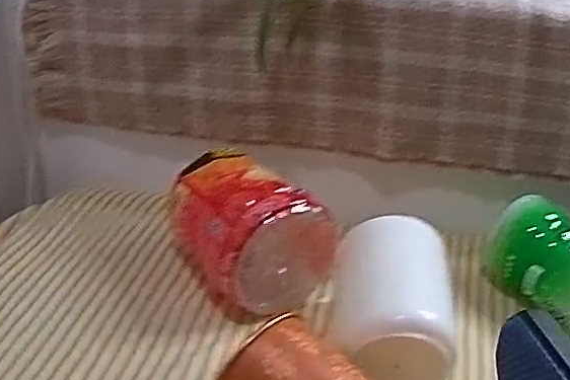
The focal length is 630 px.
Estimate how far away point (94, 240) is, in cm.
47.7
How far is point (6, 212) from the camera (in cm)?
54.2
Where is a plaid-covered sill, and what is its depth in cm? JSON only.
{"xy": [485, 91], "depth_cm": 43.6}
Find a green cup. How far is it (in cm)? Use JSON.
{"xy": [566, 274], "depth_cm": 35.7}
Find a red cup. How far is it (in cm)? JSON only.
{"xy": [252, 238], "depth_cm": 36.7}
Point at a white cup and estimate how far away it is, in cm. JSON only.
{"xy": [396, 304], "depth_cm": 31.5}
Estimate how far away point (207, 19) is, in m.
0.467
